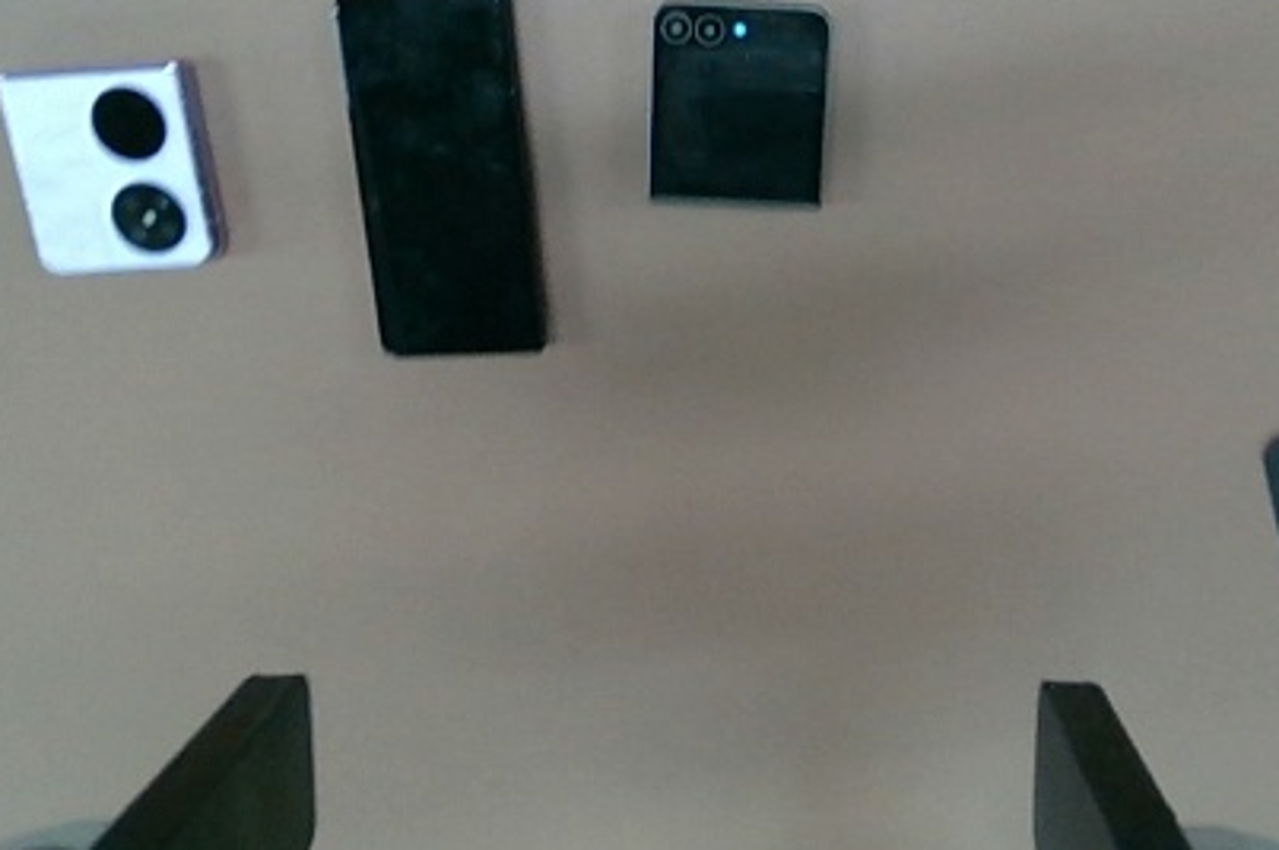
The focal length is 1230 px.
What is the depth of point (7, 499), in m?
0.569
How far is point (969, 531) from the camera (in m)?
0.568
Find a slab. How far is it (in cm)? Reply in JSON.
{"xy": [442, 169], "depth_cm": 51.0}
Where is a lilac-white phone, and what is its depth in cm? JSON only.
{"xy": [109, 169], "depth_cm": 50.5}
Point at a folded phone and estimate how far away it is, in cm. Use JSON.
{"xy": [741, 103], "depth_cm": 50.5}
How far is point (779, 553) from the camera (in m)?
0.573
